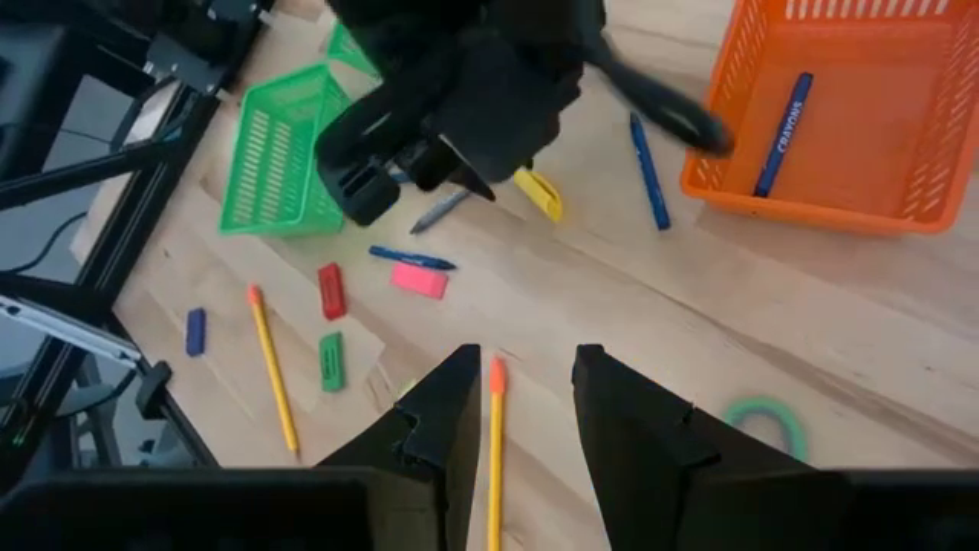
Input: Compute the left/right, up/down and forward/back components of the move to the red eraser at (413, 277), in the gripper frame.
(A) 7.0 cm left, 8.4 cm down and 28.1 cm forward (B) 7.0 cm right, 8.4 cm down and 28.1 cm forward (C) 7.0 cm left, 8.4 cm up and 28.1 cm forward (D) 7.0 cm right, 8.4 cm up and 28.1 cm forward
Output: A
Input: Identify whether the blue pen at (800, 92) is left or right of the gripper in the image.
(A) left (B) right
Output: B
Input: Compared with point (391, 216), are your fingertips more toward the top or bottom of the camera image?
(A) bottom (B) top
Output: A
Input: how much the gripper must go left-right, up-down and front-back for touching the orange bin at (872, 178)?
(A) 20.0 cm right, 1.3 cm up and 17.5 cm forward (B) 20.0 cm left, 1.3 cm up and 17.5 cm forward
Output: A
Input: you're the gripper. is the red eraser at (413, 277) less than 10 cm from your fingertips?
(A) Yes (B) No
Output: B
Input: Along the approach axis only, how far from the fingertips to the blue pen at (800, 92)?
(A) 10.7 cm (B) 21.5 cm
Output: B
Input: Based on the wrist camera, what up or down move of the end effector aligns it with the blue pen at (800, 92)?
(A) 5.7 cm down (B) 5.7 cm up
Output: B
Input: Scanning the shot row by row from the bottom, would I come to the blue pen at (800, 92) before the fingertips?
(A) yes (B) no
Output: B
